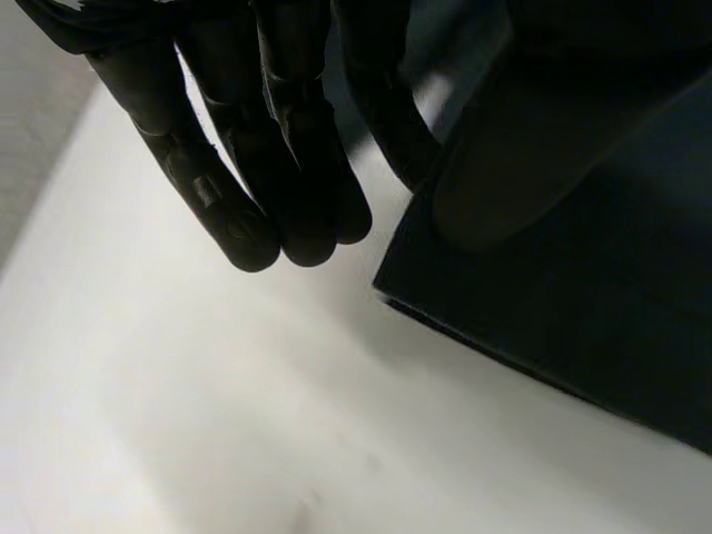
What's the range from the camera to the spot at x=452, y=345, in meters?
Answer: 0.214 meters
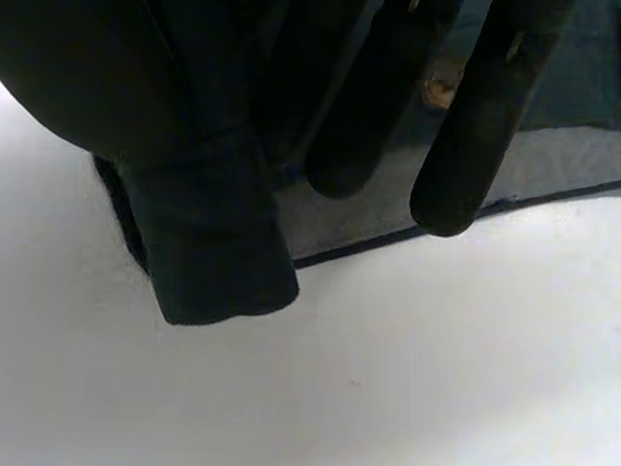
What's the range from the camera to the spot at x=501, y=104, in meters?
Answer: 0.119 meters
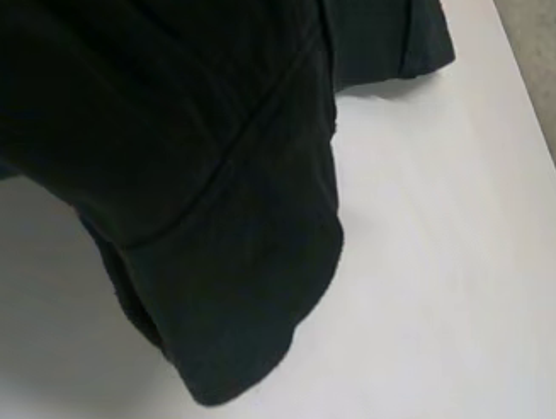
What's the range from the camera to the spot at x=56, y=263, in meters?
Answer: 0.188 meters
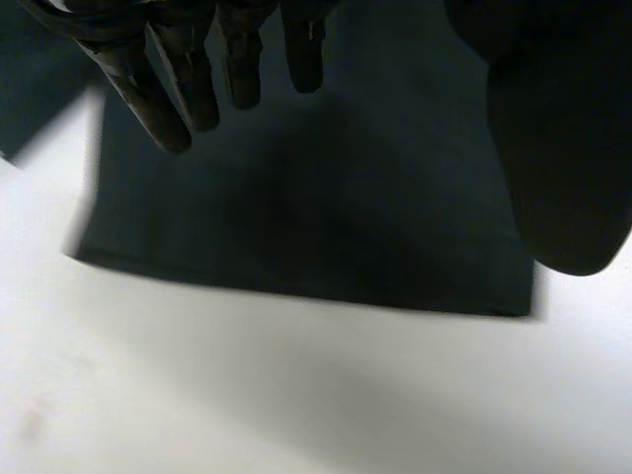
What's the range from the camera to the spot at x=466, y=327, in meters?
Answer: 0.203 meters
